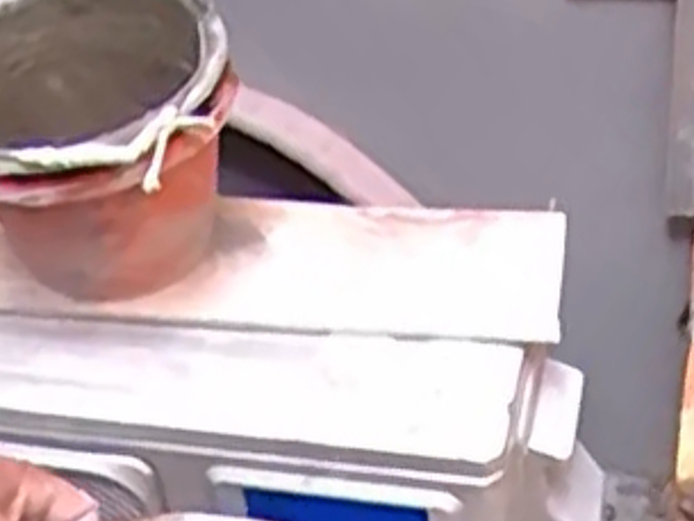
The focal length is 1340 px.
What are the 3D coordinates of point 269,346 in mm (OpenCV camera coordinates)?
(-61, 68, 1068)

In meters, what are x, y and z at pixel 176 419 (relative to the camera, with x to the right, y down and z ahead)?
(-0.132, 0.124, 1.055)

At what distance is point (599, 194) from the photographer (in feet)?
4.588

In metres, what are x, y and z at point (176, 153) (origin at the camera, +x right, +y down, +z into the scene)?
(-0.122, -0.077, 0.974)

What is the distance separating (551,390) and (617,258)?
1.110 ft

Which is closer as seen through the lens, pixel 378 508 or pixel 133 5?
pixel 378 508

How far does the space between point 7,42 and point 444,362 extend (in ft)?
1.416

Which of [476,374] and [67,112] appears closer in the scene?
[476,374]

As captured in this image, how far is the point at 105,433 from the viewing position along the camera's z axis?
3.532ft

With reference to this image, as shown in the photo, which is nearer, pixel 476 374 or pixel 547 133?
pixel 476 374

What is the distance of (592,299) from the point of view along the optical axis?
147.6 cm

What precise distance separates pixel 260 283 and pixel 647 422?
53.6 centimetres

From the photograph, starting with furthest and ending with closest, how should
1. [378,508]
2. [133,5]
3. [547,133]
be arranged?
1. [547,133]
2. [133,5]
3. [378,508]

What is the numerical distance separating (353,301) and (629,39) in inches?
14.17

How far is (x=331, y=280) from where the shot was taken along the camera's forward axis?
1100 millimetres

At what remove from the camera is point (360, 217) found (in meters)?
1.144

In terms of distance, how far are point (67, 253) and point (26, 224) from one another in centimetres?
3.8

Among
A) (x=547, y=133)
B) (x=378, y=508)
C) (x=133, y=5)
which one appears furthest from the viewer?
(x=547, y=133)

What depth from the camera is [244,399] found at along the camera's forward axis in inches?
41.57

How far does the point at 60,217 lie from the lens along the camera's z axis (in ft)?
3.402

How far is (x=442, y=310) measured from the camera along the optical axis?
41.56 inches

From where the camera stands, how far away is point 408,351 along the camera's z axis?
1.042 meters

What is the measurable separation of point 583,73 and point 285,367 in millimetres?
467
